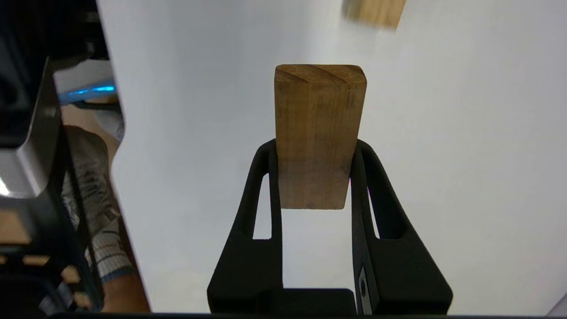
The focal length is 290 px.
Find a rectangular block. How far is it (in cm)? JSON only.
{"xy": [320, 91], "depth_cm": 10.1}
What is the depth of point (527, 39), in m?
0.259
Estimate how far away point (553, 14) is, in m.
0.251
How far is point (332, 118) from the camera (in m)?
0.107
